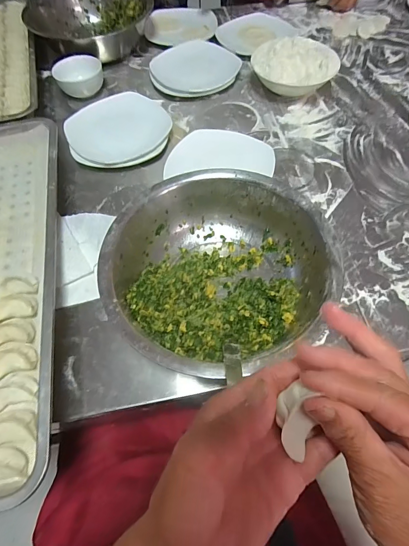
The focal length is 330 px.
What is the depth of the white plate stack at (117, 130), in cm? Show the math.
Edge pixels: (62, 127), (172, 127)
Physical size ≈ 20.2 cm
Size in pixels = 172 − 62 = 110 px
Distance from the camera = focal length × physical size / size in pixels = 330 × 20.2 / 110 = 60.6 cm
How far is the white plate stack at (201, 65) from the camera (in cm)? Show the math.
Edge pixels: (150, 80), (239, 57)
Physical size ≈ 19.6 cm
Size in pixels = √((239 − 150)² + (80 − 57)²) = 92 px
Distance from the camera = focal length × physical size / size in pixels = 330 × 19.6 / 92 = 70.3 cm
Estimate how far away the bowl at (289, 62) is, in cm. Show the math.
Edge pixels: (250, 65), (340, 65)
Physical size ≈ 18.5 cm
Size in pixels = 340 − 250 = 90 px
Distance from the camera = focal length × physical size / size in pixels = 330 × 18.5 / 90 = 67.8 cm
